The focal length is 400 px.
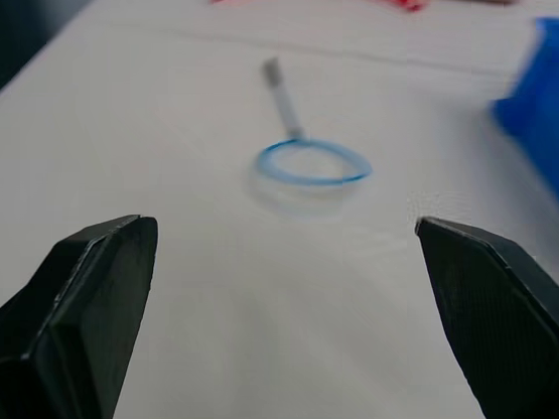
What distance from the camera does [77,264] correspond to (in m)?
0.066

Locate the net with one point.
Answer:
[308, 152]

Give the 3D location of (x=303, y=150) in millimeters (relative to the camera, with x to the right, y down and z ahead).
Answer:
(16, -40, 269)

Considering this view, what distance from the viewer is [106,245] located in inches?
2.79

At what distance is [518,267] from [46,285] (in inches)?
3.05

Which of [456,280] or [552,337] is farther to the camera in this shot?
[456,280]

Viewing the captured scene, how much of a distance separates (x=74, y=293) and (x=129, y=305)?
2.1 cm

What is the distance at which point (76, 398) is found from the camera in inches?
2.44

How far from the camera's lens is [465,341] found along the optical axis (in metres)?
0.078

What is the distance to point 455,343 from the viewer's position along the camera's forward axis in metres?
0.083

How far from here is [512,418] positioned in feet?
0.214

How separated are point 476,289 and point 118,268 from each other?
6.7cm

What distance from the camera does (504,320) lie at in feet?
0.220

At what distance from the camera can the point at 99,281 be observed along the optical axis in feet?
0.214

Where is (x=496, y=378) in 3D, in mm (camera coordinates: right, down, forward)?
(38, 29, 69)

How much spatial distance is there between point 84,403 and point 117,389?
1.1 centimetres
